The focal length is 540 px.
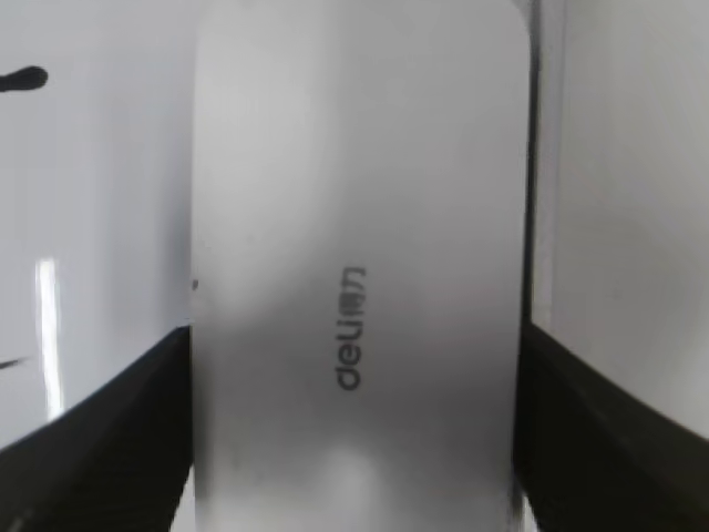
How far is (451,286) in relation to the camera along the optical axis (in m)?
0.099

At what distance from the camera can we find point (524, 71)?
0.314 ft

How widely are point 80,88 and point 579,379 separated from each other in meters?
0.134

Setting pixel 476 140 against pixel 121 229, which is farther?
pixel 121 229

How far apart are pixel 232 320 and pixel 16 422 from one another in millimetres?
93

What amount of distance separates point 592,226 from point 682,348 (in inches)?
1.56

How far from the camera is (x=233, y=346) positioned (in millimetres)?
101

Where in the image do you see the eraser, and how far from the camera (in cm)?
[355, 222], 9.8 cm

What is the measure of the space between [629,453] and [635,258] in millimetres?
81

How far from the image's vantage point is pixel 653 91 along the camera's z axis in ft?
0.446

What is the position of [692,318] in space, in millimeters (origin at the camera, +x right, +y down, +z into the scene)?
(86, 19, 141)

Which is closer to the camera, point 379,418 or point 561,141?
point 379,418

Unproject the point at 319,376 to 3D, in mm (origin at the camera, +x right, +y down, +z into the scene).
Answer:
(-7, 24, 100)

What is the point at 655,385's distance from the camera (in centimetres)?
14.4

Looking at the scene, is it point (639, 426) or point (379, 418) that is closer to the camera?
point (639, 426)

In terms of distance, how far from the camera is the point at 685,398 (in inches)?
5.64

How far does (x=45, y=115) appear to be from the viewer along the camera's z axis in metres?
0.141

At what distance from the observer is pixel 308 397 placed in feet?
0.329
